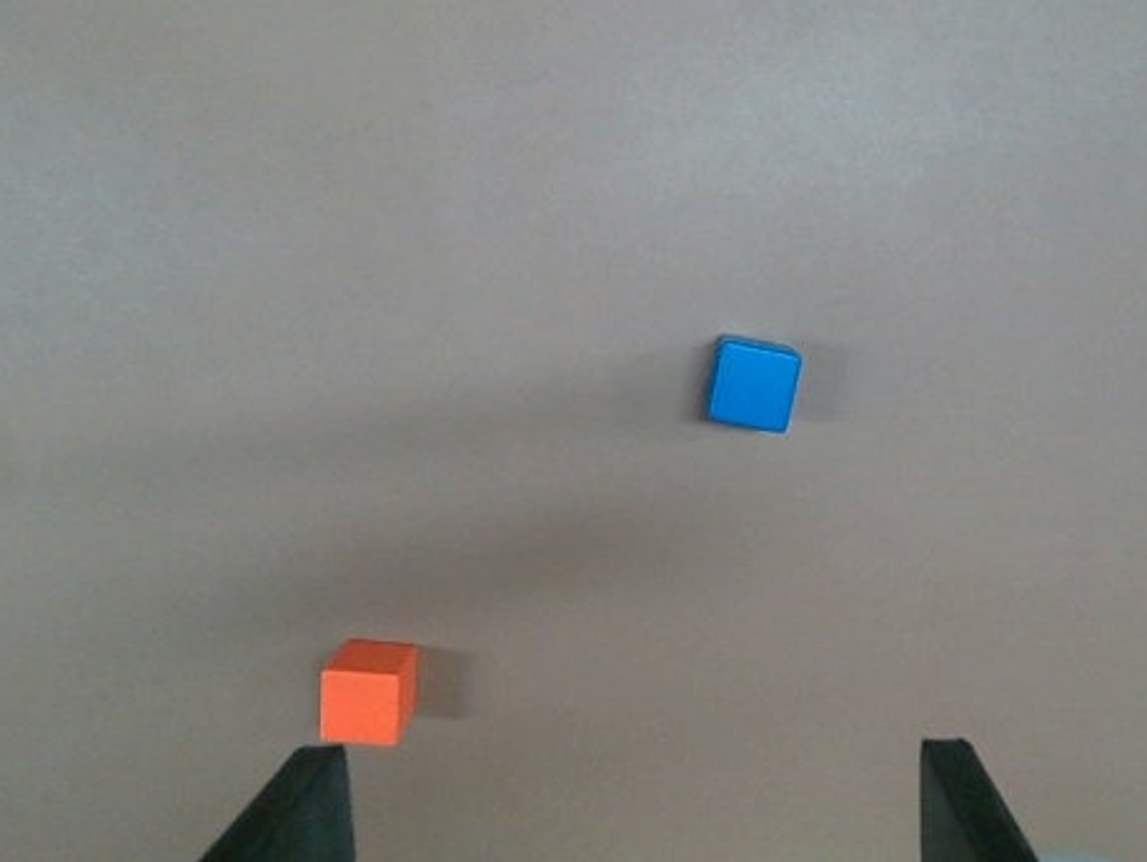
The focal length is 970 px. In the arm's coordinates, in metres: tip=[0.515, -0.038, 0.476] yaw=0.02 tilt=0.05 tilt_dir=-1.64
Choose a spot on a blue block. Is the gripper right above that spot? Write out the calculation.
Blue block: pixel (757, 374)
Going straight down, the gripper lands at: (679, 376)
Offset right in the image ≈ 0.049 m
Offset up in the image ≈ 0.006 m
Image right, in the arm's axes = (cos(yaw), sin(yaw)) = (cos(0.02), sin(0.02)) = (1.000, 0.020)
Image up, in the arm's axes = (-sin(yaw), cos(yaw)) = (-0.020, 1.000)
Move = offset right × image right + offset up × image up = 0.049 × (1.000, 0.020) + 0.006 × (-0.020, 1.000) = (0.049, 0.007) m
New position = tip + move = (0.515, -0.038) + (0.049, 0.007) = (0.564, -0.031) m
Distance to move = √(0.049² + 0.007²) = 0.049 m
Lined up (within 0.02 m)? 0.049 ≥ 0.02, so no
